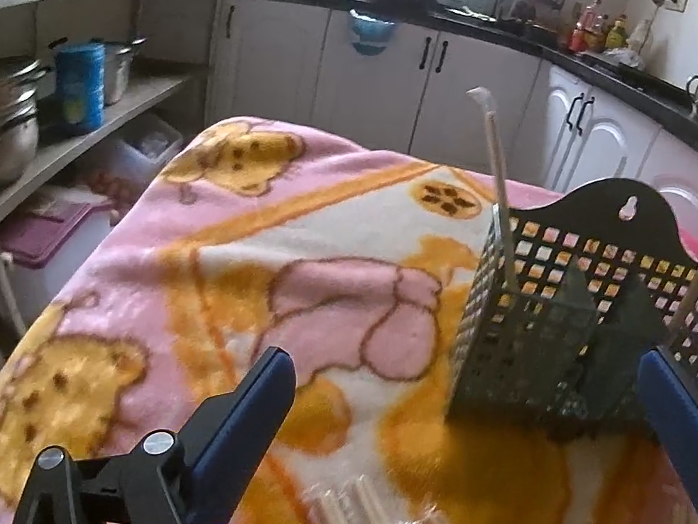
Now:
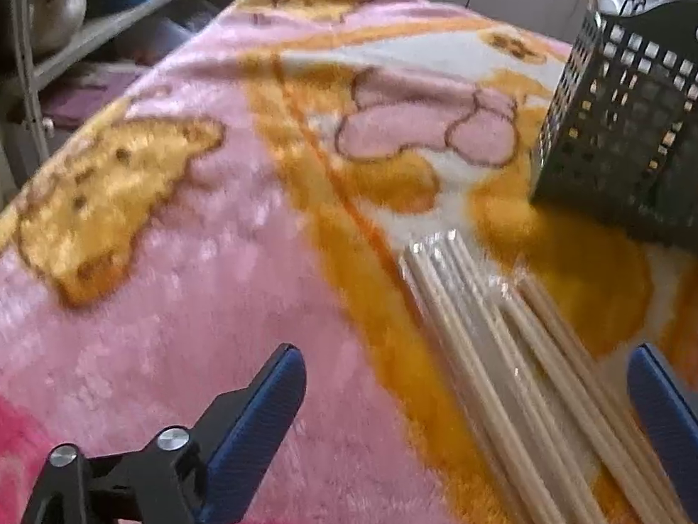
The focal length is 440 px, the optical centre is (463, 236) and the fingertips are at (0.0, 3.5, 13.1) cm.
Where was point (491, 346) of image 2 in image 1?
out of view
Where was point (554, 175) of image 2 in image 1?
[470, 387]
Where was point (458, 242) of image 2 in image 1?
[366, 487]
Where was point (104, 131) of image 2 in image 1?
[41, 348]
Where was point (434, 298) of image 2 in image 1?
out of view
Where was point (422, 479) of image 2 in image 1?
out of view
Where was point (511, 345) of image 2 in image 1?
out of view
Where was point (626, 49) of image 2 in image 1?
[542, 244]
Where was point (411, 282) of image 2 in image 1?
out of view
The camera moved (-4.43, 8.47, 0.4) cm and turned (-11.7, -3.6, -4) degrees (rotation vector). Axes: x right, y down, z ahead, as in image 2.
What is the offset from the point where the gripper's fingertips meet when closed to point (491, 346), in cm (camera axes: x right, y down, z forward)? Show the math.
Match in image 1: out of view, so can't triangulate
Depth by eye ≈ 19.4 cm
Right of the camera ≈ 1.3 cm
Down from the camera ≈ 5.0 cm
Offset = (right, down, depth) - fingertips = (1.3, 5.0, 19.4) - (0.0, 3.5, 13.1) = (1.3, 1.5, 6.3) cm
Between the fingers? no
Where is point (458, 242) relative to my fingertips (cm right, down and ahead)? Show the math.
Match in image 1: (366, 487)
Lens distortion: too large to triangulate
Depth by eye ≈ 23.3 cm
Right of the camera = (x - centre x) * depth / focal length = (458 - 463) * 23.3 / 440 = -0.3 cm
Down from the camera = (y - centre y) * depth / focal length = (242 - 236) * 23.3 / 440 = 0.3 cm
Offset = (right, down, depth) - fingertips = (-0.3, 0.3, 23.3) - (0.0, 3.5, 13.1) = (-0.3, -3.2, 10.2) cm
Between the fingers? no
